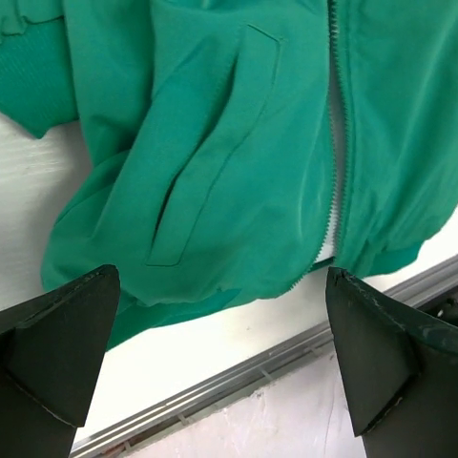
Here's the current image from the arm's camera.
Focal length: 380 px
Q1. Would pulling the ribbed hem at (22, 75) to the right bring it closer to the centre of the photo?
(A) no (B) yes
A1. (B) yes

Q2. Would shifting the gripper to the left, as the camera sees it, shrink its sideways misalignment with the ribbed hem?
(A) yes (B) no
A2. (A) yes

